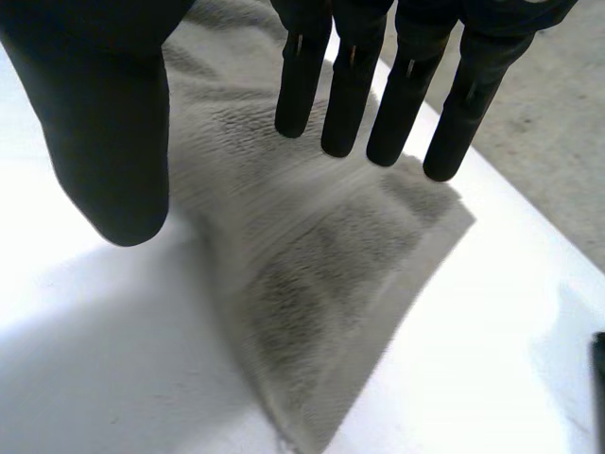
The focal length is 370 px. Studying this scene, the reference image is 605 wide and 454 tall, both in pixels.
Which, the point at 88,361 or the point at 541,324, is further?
the point at 541,324

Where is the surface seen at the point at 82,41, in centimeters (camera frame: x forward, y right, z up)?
(5.2, -3.1, 2.6)

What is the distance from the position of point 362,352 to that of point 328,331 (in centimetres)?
2.0

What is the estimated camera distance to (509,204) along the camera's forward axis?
480 millimetres

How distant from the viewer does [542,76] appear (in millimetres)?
522

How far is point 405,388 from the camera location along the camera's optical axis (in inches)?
7.00

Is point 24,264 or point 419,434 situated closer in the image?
point 24,264

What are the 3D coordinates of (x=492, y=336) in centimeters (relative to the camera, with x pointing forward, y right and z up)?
(24.5, 12.9, -7.5)

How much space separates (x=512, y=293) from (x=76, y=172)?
0.33 metres

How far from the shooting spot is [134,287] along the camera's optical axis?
0.453 ft

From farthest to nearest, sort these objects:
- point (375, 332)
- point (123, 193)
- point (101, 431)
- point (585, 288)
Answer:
point (585, 288) → point (375, 332) → point (101, 431) → point (123, 193)

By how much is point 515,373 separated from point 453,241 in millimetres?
105

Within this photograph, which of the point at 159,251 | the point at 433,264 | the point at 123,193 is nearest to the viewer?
the point at 123,193

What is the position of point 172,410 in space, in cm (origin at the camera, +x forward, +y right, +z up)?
(11.9, -4.1, -6.0)

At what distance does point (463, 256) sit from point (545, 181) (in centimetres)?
35.2

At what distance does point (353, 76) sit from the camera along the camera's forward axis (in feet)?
0.43

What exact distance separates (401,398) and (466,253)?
0.550 feet

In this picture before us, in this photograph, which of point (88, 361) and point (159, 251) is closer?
point (88, 361)

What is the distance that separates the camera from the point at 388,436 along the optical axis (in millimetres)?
156

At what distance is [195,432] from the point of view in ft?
0.39

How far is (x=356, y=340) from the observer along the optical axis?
7.05 inches

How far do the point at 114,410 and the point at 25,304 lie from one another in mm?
44

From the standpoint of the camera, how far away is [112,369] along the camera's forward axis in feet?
0.39
